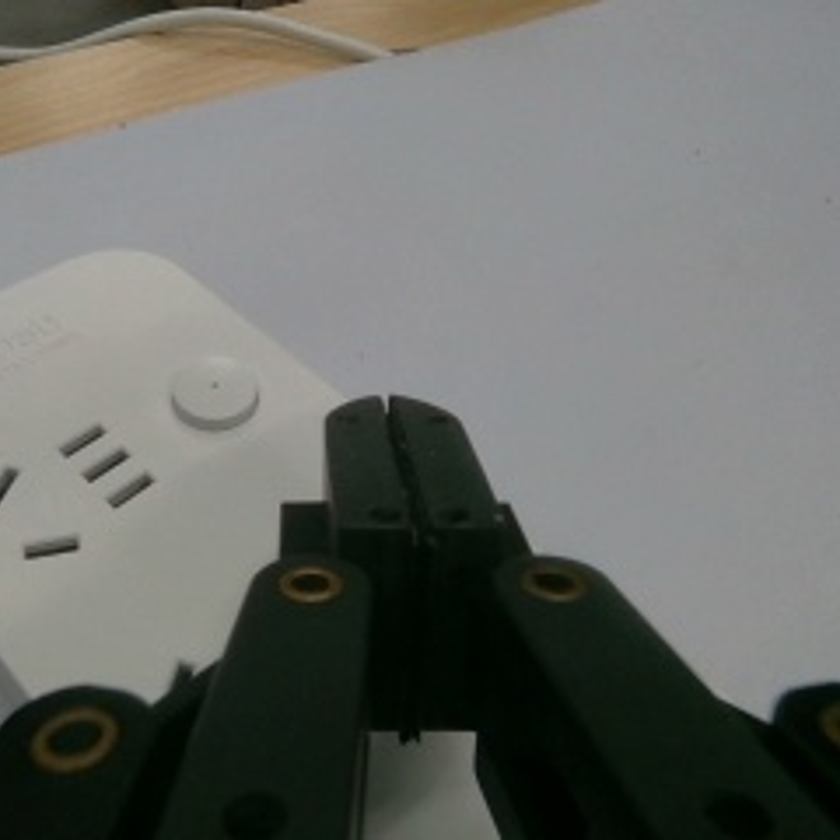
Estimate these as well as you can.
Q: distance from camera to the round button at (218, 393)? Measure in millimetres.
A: 125 millimetres
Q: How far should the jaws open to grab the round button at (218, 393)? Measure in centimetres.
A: 1.4 centimetres
